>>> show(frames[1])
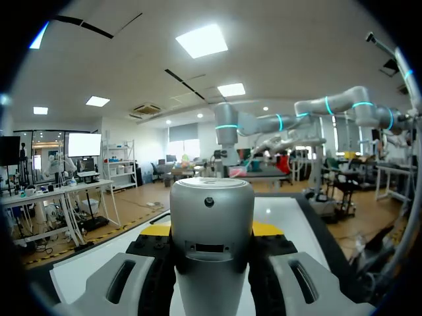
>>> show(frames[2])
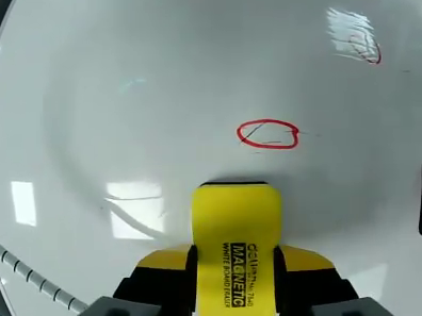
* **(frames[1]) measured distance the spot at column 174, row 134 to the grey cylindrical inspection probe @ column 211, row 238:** 589 cm
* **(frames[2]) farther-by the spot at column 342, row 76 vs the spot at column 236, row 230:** 3 cm
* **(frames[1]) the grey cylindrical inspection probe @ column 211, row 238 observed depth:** 7 cm
